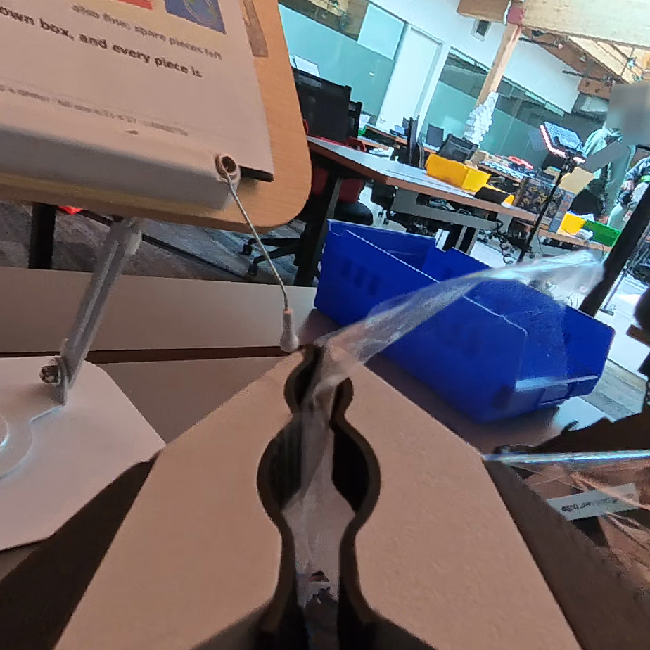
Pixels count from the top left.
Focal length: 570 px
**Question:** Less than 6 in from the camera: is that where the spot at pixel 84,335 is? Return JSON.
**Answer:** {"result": false}

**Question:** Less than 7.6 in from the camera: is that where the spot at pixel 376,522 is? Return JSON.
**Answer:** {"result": true}

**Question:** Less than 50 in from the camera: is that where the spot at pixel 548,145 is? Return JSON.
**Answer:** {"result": false}

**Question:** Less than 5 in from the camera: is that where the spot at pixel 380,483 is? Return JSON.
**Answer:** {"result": true}

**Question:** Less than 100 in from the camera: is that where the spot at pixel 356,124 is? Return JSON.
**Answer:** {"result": false}

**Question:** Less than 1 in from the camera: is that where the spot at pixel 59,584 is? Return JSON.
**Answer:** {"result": false}

